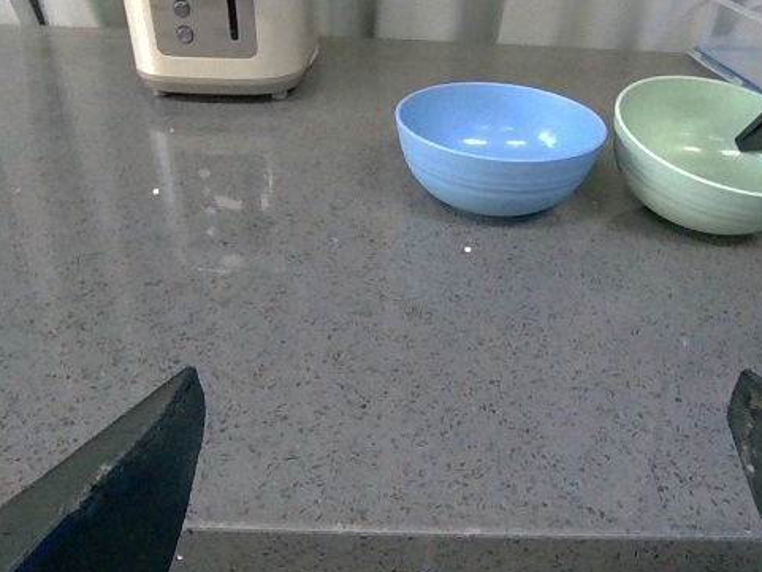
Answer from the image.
Is the blue bowl seen at (517, 167) left or right of the gripper, and by how much?
a. 5.6 cm to the left
b. 5.6 cm to the right
Answer: b
remaining end effector advance to the green bowl seen at (678, 124)?
a. 38.0 cm
b. 59.5 cm
c. 93.2 cm
Answer: a
On which side, left or right, of the fingers is the green bowl seen at (678, 124)?
a. left
b. right
Answer: b
Would the blue bowl seen at (517, 167) remain out ahead of the end effector after it moves 10 cm forward?
a. No
b. Yes
Answer: b
